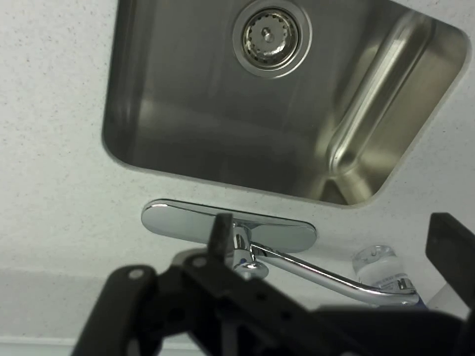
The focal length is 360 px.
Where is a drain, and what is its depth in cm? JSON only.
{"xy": [273, 27], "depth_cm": 52.7}
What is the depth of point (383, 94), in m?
0.56
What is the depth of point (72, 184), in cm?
44.0
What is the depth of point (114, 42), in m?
0.35
